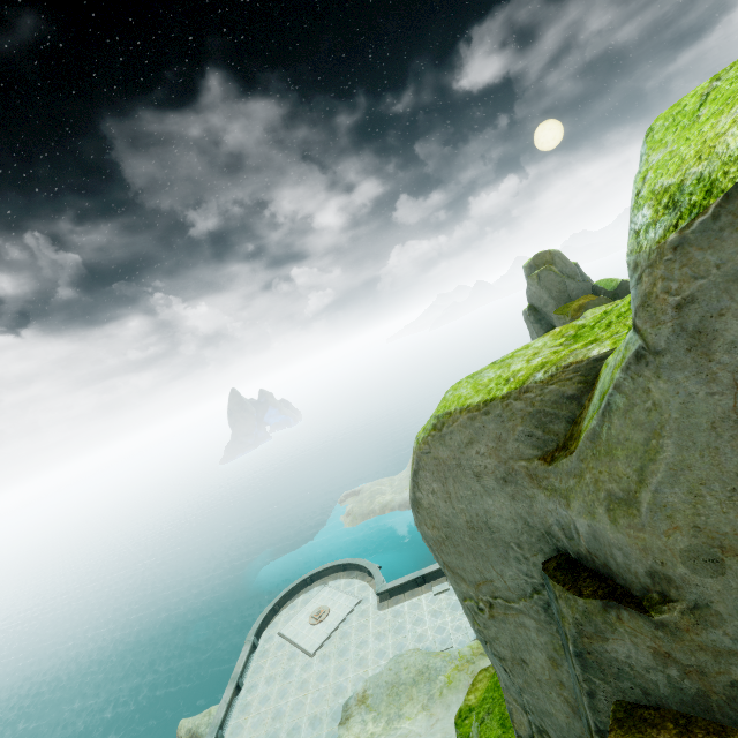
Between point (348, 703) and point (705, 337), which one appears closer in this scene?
point (705, 337)

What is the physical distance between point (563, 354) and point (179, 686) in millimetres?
79686

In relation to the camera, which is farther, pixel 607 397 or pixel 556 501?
pixel 556 501

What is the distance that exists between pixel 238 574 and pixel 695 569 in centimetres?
9344

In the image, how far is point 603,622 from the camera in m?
1.86

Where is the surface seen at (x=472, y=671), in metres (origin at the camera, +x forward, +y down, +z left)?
(21.00, 17.23, -5.87)

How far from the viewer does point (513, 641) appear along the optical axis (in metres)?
2.98

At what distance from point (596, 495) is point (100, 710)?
319 ft

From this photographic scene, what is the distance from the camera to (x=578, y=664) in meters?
2.04

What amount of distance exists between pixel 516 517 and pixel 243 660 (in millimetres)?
36482

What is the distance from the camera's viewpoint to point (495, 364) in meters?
3.16

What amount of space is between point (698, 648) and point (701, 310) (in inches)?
56.5

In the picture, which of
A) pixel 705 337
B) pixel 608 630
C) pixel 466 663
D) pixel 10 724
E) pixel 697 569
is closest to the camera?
pixel 705 337

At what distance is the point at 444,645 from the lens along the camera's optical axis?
2388cm

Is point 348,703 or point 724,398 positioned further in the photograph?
point 348,703

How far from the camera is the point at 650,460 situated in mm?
1634

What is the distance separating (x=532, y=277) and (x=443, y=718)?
2509 cm

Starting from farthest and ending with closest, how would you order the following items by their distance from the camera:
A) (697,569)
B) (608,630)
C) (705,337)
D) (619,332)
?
(619,332), (608,630), (697,569), (705,337)

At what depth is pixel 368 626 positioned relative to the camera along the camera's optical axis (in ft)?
93.2

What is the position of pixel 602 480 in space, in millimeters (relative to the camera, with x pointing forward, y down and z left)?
(1862, 562, -1178)

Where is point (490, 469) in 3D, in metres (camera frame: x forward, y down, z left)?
(2.67, 0.73, -0.88)

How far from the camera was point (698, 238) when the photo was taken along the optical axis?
1396mm

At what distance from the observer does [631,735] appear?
168 centimetres
